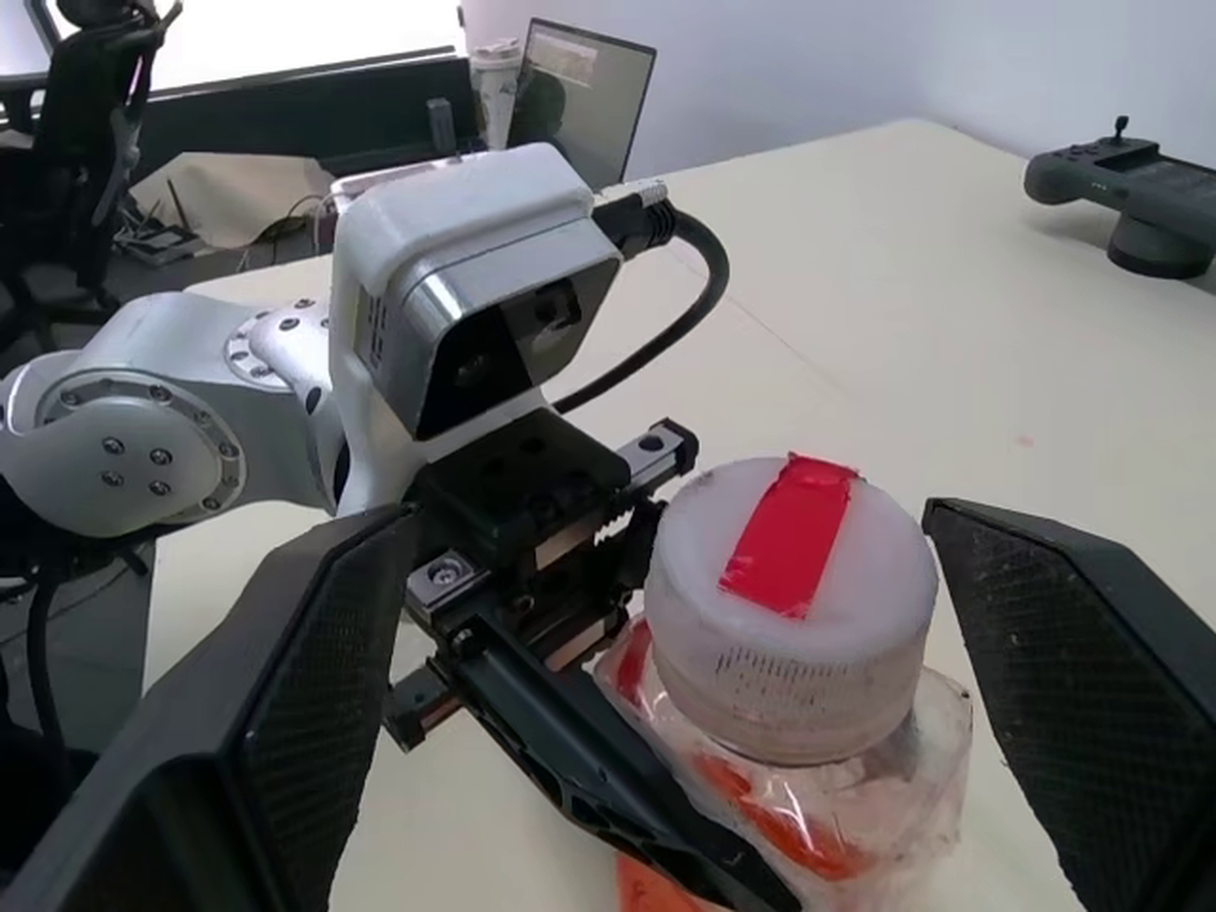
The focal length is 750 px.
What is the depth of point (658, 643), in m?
0.11
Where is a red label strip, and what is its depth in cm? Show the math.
Pixel: (774, 569)
Edges: (752, 517), (832, 548)
Span in the image = √((832 − 752)² + (548 − 517)²) = 86 px
Actual span ≈ 1.1 cm
Distance from the camera = focal length × actual span ÷ span in the image = 750 × 1.1 ÷ 86 = 9.6 cm
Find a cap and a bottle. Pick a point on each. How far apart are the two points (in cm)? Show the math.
Cap: at (808, 684), depth ≈ 9.3 cm
Bottle: at (770, 669), depth ≈ 9.2 cm
Offset in the image plane ≈ 0.5 cm
Depth offset = 9.3 − 9.2 = 0.1 cm
Total distance = √(offset in the image plane² + depth offset²) = √(0.5² + 0.1²) = 0.5 cm
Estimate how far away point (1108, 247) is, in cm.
56.5
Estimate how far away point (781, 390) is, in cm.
45.5
